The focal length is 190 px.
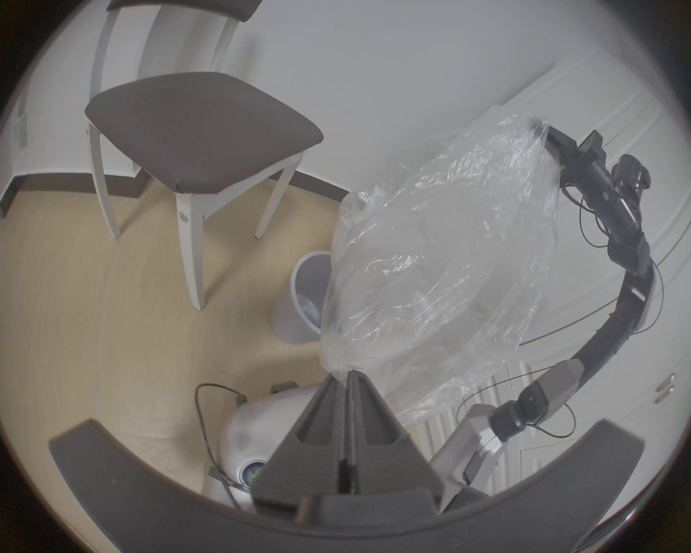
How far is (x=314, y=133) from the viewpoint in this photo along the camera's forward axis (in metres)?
0.35

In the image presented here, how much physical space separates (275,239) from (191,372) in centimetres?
53.0

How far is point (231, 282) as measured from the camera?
1.726 ft

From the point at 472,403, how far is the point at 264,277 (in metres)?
0.88

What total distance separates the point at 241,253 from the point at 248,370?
37.5cm

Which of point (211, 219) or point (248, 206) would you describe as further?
point (248, 206)

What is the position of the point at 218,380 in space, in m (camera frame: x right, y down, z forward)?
(-0.327, 0.269, 0.387)

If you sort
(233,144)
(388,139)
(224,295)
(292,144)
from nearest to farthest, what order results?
(233,144)
(292,144)
(224,295)
(388,139)

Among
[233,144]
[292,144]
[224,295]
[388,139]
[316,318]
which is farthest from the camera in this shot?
[388,139]

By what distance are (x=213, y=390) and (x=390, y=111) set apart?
1185mm

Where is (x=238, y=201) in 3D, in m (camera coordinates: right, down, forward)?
(-0.432, -0.307, 0.663)

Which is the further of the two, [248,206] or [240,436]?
[248,206]

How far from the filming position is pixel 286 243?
2.372ft

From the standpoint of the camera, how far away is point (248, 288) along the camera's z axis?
55.3 cm

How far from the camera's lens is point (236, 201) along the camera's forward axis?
0.66m

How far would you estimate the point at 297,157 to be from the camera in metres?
0.40

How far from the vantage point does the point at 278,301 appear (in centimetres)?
47.7

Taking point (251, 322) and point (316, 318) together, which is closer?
point (251, 322)

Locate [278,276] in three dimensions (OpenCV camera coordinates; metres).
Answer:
(-0.236, -0.003, 0.640)

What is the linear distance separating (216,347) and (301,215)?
66.1 cm

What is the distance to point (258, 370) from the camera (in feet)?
1.52

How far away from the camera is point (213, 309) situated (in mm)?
460

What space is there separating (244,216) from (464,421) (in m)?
0.94
